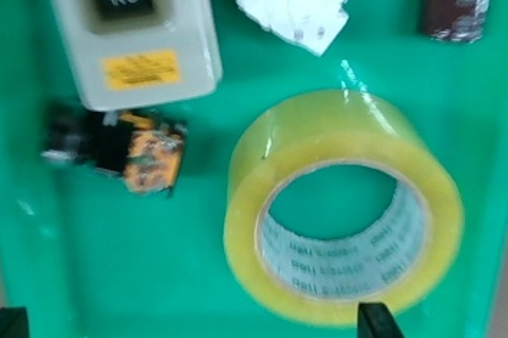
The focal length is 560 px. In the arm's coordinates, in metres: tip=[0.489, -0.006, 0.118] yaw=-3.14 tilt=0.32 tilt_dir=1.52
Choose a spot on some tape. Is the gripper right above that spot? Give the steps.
Tape: pixel (307, 279)
Spot straight below the gripper: (214, 121)
Gap right in the picture ≈ 0.047 m
Gap up in the picture ≈ -0.074 m
Picture right, in the arm's axes = (cos(yaw), sin(yaw)) = (cos(-3.14), sin(-3.14)) = (-1.000, -0.002)
Picture up, in the arm's axes = (-sin(yaw), cos(yaw)) = (0.002, -1.000)
Move = gap right × picture right + gap up × picture up = 0.047 × (-1.000, -0.002) + (-0.074) × (0.002, -1.000) = (-0.047, 0.074) m
New position = tip + move = (0.489, -0.006) + (-0.047, 0.074) = (0.442, 0.068) m
Length of the move = √((-0.047)² + 0.074²) = 0.088 m
Lined up (within 0.02 m)? 0.088 ≥ 0.02, so no
